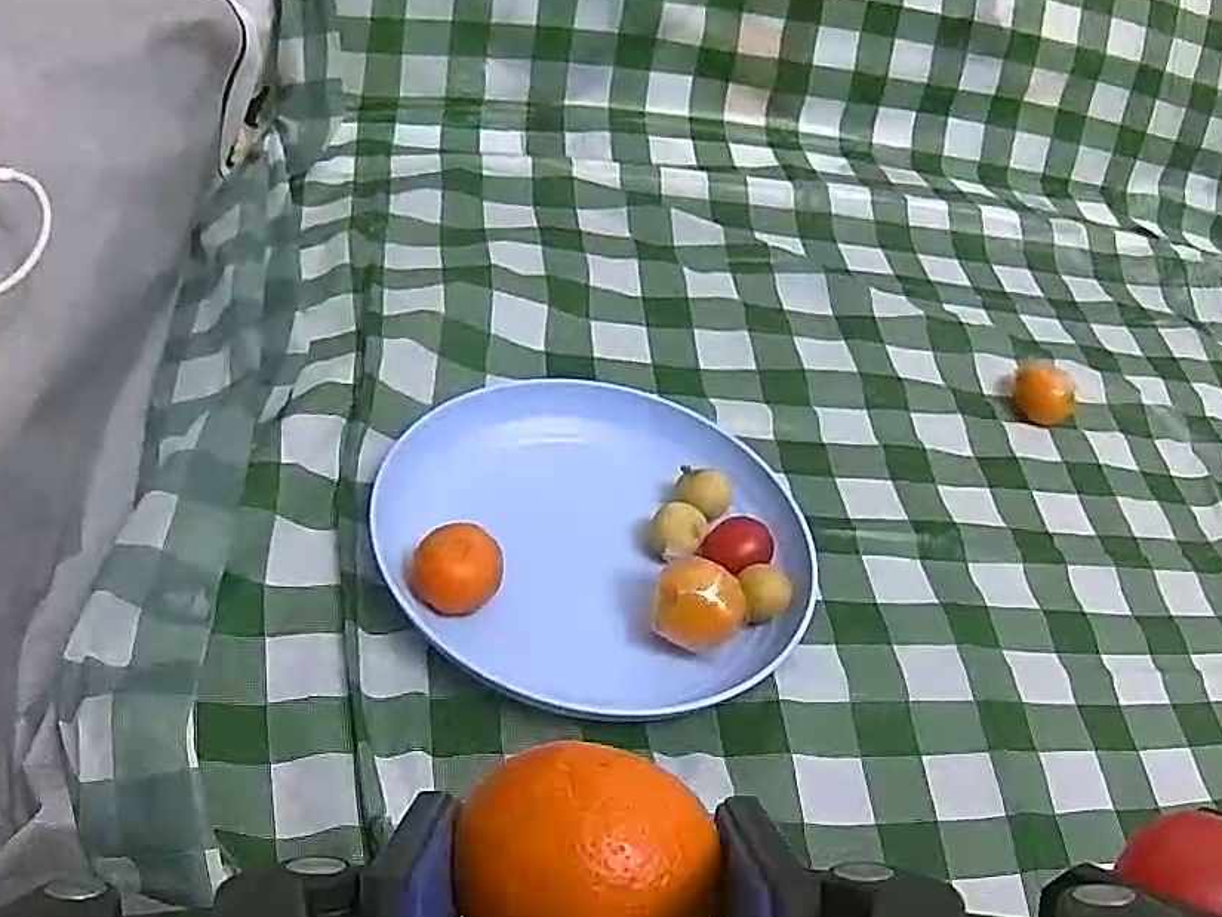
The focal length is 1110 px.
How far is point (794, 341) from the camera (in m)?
0.628
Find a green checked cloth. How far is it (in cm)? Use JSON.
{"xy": [802, 22], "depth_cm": 73.4}
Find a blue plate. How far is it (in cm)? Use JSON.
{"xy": [563, 470], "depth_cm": 51.8}
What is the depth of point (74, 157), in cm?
42.0
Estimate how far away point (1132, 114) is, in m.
0.782
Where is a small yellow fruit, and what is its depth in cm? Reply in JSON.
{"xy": [679, 523], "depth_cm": 48.8}
